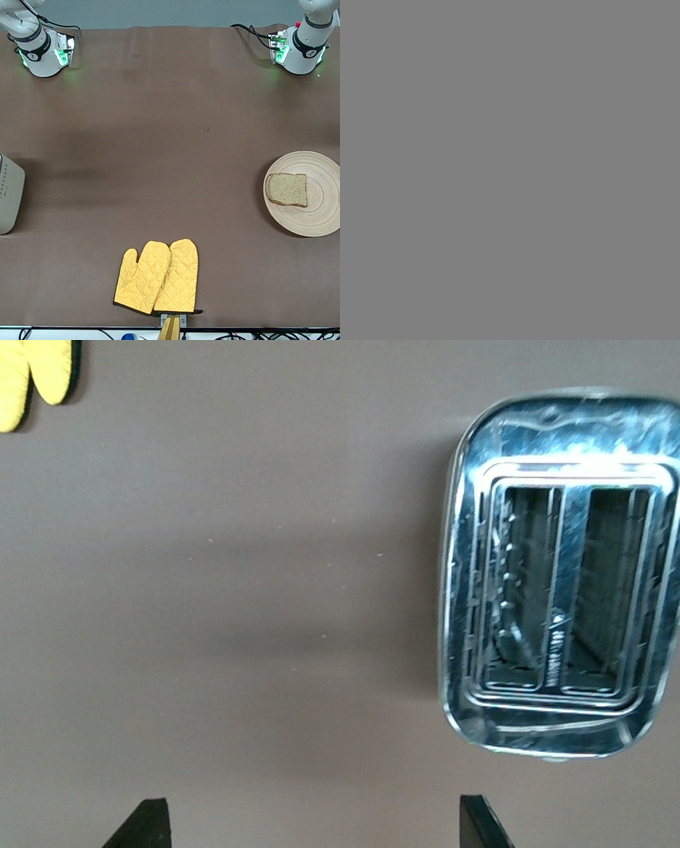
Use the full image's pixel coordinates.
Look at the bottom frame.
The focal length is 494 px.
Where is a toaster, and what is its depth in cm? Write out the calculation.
Position in the image: (574, 575)
Edge pixels: (594, 393), (594, 757)
Span in pixels = 757 - 393 = 364 px
Physical span ~ 24.3 cm
Distance = focal length * physical span / span in pixels = 494 * 24.3 / 364 = 33.0 cm
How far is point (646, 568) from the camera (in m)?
0.312
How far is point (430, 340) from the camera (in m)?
0.453
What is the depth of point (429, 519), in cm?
49.6
